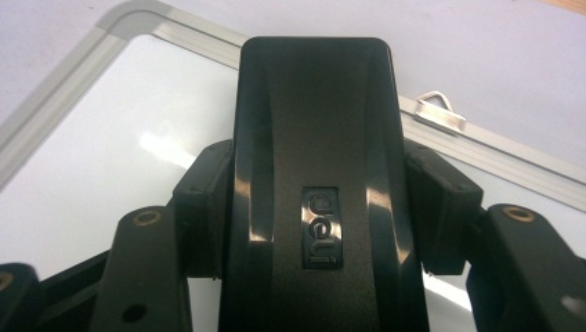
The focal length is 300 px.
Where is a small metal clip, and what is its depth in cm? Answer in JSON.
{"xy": [438, 116], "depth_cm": 12.1}
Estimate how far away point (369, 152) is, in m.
0.078
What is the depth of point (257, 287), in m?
0.067
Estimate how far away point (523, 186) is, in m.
0.113
